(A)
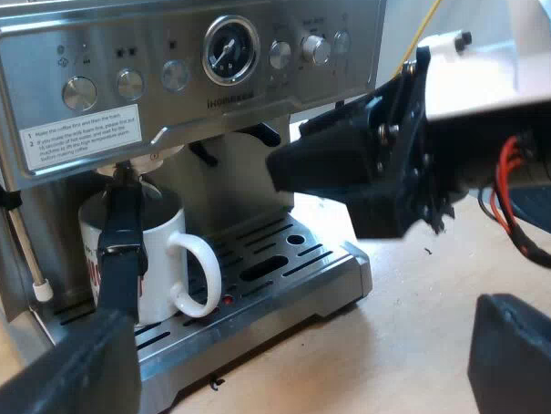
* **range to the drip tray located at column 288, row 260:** 545 mm.
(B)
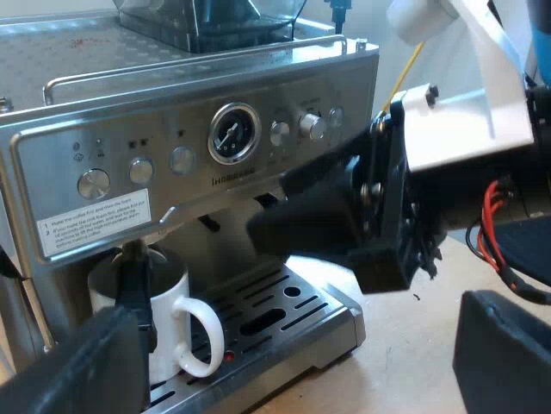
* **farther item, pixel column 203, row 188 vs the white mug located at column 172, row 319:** The white mug located at column 172, row 319.
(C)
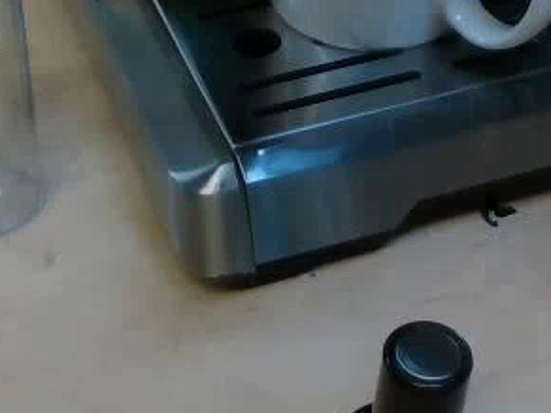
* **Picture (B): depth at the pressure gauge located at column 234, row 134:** 371 mm.
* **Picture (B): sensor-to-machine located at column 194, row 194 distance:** 363 mm.
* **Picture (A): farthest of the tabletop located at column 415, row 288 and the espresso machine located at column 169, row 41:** The tabletop.
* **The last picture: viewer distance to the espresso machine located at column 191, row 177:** 395 mm.
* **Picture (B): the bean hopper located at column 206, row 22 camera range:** 391 mm.
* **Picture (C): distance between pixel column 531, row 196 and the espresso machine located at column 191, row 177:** 146 mm.
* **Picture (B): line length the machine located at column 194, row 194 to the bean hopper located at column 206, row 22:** 133 mm.
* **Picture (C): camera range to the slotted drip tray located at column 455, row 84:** 424 mm.
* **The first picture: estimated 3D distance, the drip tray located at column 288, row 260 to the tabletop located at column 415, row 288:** 158 mm.
